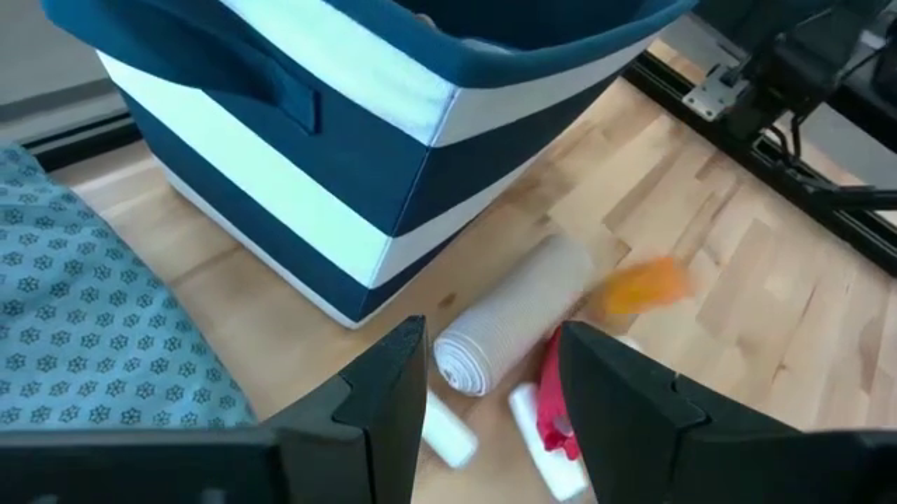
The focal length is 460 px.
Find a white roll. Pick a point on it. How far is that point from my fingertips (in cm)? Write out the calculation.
Where the fingertips would meet: pixel (494, 335), depth ≈ 11.0 cm
White roll: pixel (512, 325), depth ≈ 34.0 cm
Forward = object depth − fingertip depth = 34.0 − 11.0 = 23.0 cm
Right of the fingertips ≈ 3.5 cm
Down from the fingertips ≈ 3.3 cm
Distance = √(forward² + right² + down²) = √(23.0² + 3.5² + 3.3²) = 23.5 cm
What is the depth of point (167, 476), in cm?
3.5
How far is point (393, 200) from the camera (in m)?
0.18
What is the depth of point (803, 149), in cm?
68.3
